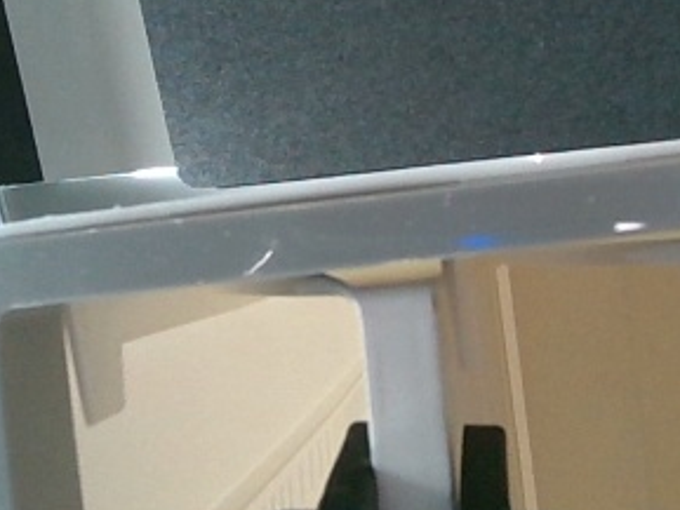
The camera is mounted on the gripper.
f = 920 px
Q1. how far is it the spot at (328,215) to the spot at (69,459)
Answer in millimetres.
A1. I get 64 millimetres.

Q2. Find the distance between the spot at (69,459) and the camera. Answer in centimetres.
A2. The depth is 16.2 centimetres.

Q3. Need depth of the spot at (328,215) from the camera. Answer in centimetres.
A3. Estimated at 13.5 centimetres.

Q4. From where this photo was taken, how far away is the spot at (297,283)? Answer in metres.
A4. Roughly 0.143 metres.

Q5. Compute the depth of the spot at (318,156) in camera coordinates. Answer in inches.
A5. Looks like 105.7 inches.

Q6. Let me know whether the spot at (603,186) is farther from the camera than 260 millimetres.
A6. no

